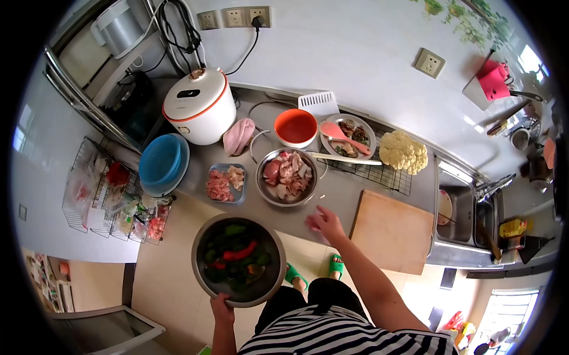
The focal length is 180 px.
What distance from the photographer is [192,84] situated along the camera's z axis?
0.50 metres

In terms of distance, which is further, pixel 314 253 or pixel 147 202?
pixel 314 253

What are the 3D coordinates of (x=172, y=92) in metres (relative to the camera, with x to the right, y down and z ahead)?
(-0.419, -0.309, 0.496)

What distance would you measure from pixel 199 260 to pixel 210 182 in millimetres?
276

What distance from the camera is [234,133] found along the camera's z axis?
634mm

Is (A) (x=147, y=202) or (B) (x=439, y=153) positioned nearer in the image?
(B) (x=439, y=153)

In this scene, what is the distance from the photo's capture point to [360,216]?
1.943 feet

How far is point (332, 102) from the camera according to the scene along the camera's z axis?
2.184 feet

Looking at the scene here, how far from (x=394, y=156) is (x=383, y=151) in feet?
0.18

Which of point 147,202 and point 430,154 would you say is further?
point 147,202

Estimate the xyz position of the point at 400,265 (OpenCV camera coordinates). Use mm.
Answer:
(404, 317, 520)

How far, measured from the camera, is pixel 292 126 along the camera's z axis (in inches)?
24.92

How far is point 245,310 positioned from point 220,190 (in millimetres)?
836

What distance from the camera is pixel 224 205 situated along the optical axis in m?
0.62

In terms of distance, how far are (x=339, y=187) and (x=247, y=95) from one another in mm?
613

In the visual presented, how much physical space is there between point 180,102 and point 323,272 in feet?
4.25

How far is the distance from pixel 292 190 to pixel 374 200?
0.29 metres

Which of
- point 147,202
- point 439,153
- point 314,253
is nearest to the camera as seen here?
point 439,153

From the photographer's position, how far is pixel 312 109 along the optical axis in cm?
67.1

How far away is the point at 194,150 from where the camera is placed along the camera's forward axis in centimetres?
69.5

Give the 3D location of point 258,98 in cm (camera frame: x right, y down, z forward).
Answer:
(-14.7, -38.1, 80.2)

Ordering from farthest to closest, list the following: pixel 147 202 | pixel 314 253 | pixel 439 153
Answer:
pixel 314 253 > pixel 147 202 > pixel 439 153

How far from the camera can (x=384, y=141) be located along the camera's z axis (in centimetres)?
61.6
